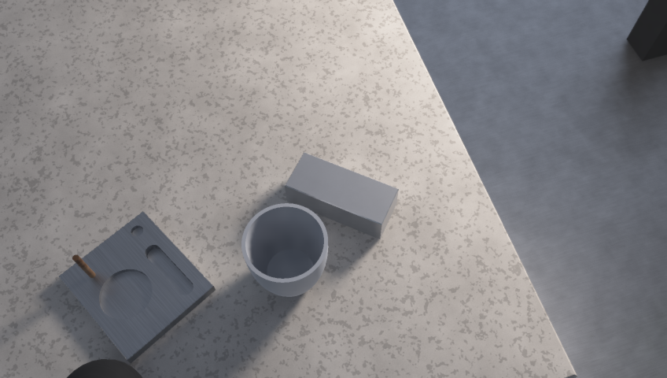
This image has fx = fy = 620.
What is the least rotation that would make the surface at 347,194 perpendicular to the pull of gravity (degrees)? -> 0 degrees.
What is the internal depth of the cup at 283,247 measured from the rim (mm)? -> 61 millimeters.
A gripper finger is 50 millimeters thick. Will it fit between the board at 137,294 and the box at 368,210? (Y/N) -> Y.
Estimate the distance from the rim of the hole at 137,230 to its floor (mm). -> 4 millimeters.
